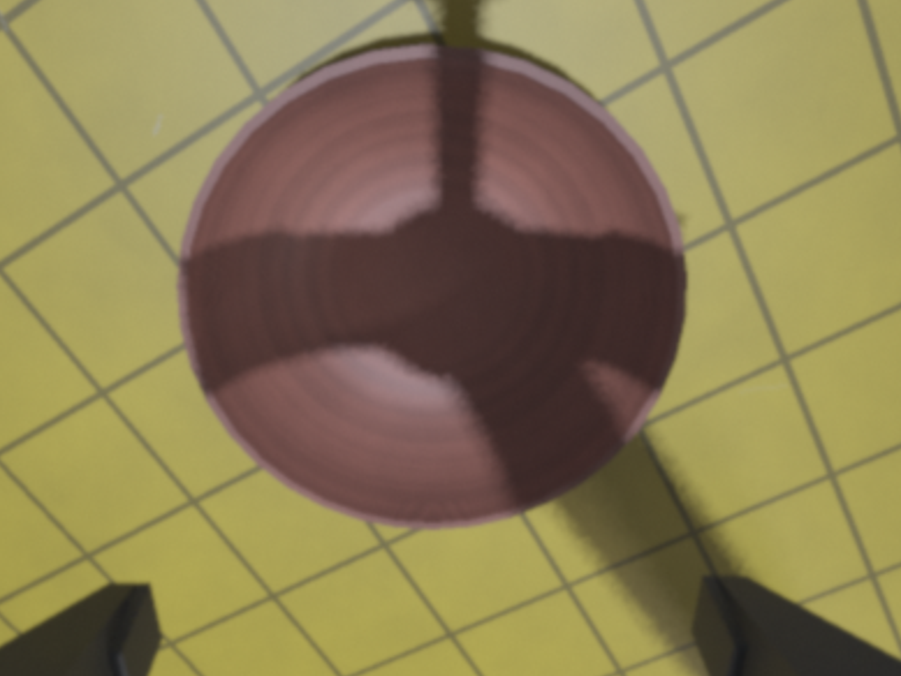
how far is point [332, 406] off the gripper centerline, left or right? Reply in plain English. I need to move sideways to line up with point [332, 406], and the move is 3.2 cm left.
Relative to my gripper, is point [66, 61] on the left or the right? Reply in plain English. Relative to the end effector, point [66, 61] falls on the left.
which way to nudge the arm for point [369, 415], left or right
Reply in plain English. Horizontally, point [369, 415] is offset from the gripper to the left.
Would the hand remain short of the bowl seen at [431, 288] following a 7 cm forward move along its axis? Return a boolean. true
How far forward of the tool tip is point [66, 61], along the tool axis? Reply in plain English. Only counting the approach direction, point [66, 61] is forward of the fingertip plane by 18.4 cm.
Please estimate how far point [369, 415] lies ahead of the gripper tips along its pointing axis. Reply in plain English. In the pointing direction, the distance still to close between the jaws and point [369, 415] is 16.8 cm.
